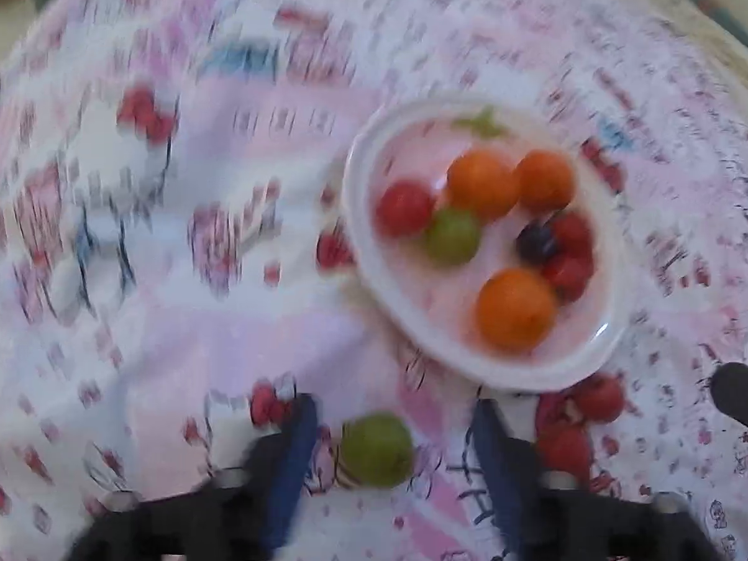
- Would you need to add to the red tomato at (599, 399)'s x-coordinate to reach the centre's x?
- no
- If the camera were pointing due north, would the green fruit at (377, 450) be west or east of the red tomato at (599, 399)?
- west
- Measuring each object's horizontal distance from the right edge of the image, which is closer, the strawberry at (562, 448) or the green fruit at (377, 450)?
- the strawberry
